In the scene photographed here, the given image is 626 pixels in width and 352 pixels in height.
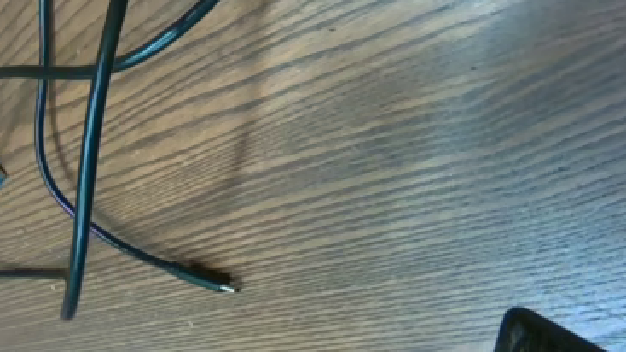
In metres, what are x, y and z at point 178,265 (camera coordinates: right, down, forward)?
(-0.066, 0.044, 0.269)

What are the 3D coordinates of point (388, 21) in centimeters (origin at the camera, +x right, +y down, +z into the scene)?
(2.6, -5.4, 19.4)

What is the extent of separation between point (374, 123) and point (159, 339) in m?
0.17

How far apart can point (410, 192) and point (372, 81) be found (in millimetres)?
44

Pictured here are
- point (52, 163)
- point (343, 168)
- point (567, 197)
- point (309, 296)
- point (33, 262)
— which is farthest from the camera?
point (33, 262)

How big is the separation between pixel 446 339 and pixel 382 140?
0.08m

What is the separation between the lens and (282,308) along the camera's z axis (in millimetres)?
256

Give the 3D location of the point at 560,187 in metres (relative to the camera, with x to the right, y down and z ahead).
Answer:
(0.080, 0.003, 0.195)

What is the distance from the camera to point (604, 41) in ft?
0.57

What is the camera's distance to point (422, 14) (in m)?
0.19

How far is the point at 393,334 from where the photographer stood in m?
0.24

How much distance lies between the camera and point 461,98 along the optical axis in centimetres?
19.6

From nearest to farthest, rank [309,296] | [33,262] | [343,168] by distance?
[343,168] → [309,296] → [33,262]

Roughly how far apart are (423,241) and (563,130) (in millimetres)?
63

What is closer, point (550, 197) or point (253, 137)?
point (550, 197)

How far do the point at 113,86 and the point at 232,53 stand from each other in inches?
2.67

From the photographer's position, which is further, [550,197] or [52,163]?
[52,163]

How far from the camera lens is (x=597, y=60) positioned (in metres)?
0.18

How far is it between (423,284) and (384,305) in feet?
0.07

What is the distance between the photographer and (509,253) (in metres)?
0.21

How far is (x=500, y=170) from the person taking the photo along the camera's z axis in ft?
0.66

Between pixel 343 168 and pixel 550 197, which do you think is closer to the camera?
pixel 550 197

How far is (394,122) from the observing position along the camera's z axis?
20.7cm
